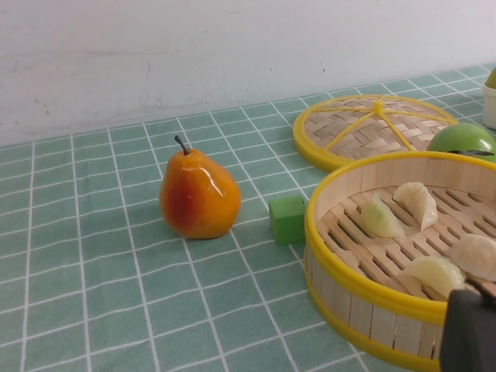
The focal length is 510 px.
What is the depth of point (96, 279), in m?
0.464
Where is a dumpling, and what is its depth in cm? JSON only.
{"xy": [411, 193], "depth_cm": 48.2}
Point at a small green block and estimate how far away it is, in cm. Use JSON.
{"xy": [287, 208], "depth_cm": 49.4}
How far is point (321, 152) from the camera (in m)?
0.616
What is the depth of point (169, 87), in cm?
73.4
